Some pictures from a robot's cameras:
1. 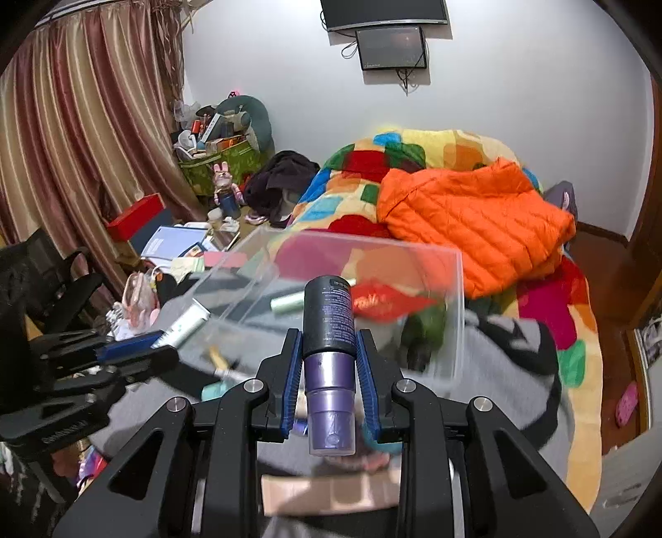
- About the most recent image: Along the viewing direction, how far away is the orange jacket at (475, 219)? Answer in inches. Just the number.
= 17.1
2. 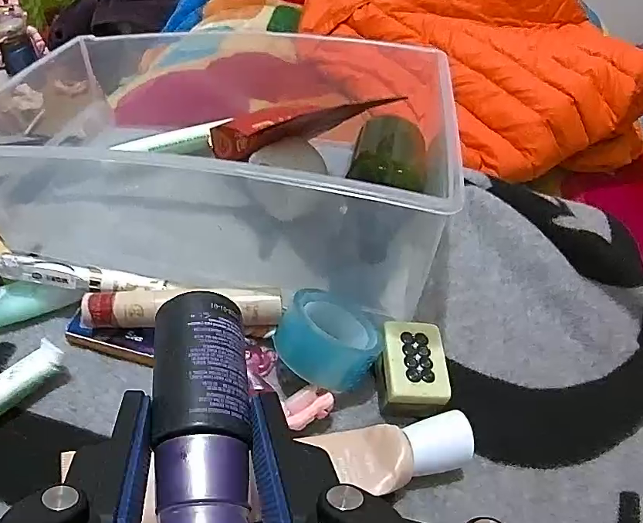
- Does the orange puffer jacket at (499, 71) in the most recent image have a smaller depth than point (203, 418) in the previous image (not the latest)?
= No
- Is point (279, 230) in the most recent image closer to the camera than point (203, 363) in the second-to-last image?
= Yes
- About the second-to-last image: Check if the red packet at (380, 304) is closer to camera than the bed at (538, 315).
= Yes
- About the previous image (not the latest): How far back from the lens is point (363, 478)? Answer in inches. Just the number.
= 5.9
